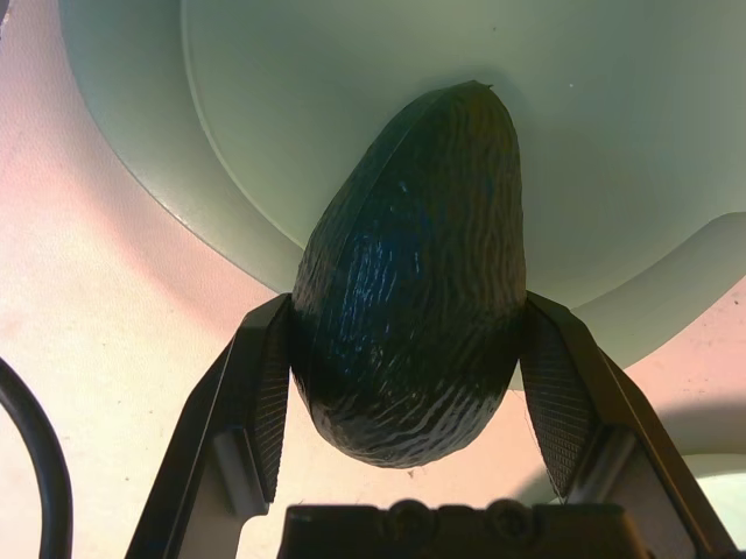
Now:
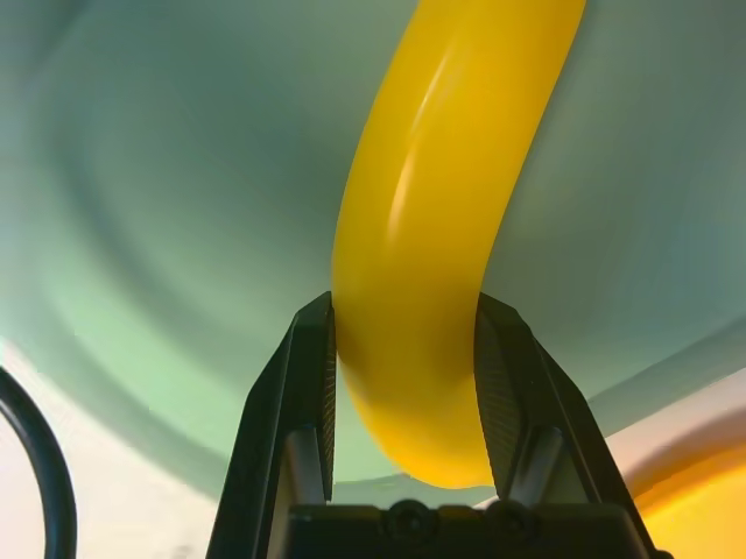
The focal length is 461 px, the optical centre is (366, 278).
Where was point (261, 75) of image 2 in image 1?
out of view
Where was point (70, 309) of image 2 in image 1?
[249, 243]
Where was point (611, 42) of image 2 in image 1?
out of view
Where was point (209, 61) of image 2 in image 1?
out of view
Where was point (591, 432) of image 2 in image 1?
on the gripper
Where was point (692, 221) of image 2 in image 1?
out of view
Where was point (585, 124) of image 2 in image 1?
out of view
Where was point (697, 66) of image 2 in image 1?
out of view
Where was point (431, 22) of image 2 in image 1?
out of view
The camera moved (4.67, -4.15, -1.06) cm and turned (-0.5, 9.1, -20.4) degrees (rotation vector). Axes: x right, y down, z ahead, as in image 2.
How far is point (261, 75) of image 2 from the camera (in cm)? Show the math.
Same point in image 1: out of view, so can't triangulate
Depth by eye ≈ 12.6 cm
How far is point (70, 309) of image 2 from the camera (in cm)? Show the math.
Same point in image 1: (249, 243)
Lens distortion: small
Without the rotation = (249, 243) rotated by (0.5, -9.1, 20.4) degrees = (190, 183)
Shift in y = 183 - 309 = -126 px
Pixels from centre = 183 - 278 = -95 px
Depth = (focal length * move down - pixels from centre * move ahead) / shift = (461 * (-4.15) - (-95) * (-1.06)) / (-126) = (-1913.15 - 100.7) / (-126) = -2013.85 / (-126) = 16.0 cm
